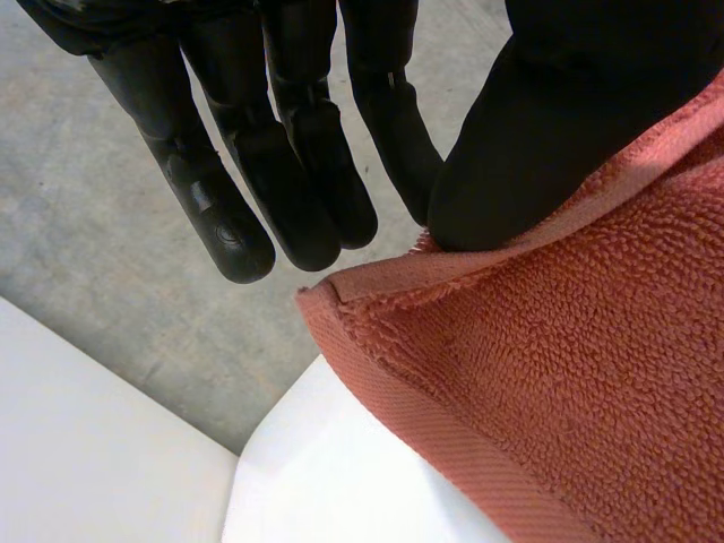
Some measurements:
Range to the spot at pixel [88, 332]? ~49.2 centimeters
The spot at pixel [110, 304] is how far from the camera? ~49.0 centimeters
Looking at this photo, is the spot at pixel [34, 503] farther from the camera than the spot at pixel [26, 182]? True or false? False
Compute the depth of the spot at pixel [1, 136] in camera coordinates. ~44.5 centimeters
